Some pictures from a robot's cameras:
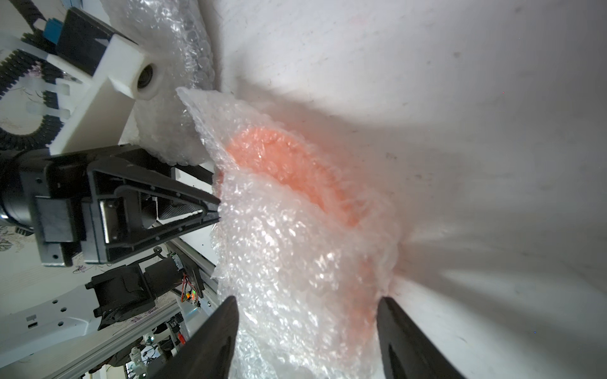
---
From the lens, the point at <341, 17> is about 9.0 cm away.
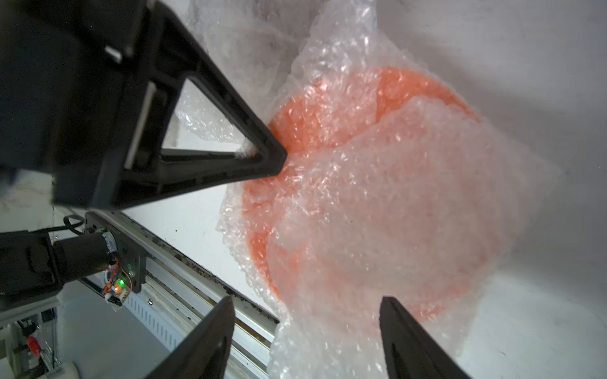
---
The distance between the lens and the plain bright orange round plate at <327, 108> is 11.6 cm.
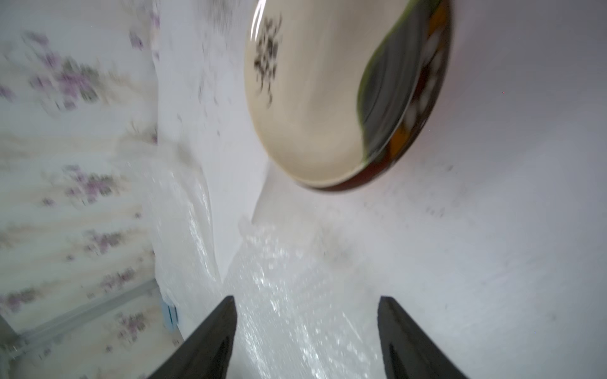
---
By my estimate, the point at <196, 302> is 54.7 cm from the camera.
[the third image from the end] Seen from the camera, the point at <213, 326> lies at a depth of 7.5 cm.
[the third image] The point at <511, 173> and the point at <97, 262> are 92.4 cm apart.
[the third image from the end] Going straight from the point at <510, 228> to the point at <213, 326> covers 11.0 cm.
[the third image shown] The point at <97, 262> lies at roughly 63.8 cm from the camera.
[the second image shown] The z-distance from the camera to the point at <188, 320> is 28.5 cm.
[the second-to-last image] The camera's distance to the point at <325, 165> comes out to 12.2 cm.
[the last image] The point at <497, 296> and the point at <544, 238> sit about 4.3 cm from each other.
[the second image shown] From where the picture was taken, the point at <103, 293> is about 34.9 cm away.
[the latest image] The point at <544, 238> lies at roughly 11.5 cm from the camera.
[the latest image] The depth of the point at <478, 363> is 14.9 cm.
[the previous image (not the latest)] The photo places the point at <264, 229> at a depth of 13.3 cm.
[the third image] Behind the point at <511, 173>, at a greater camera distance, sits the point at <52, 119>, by 25.7 cm.
